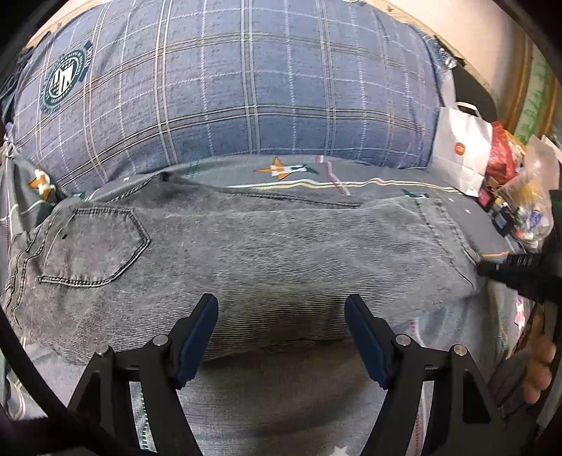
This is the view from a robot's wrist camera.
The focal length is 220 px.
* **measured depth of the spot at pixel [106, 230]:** 197 millimeters
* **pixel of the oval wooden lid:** no oval wooden lid in view
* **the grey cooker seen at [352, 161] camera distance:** not found
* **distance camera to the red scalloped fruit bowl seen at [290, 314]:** not in this picture
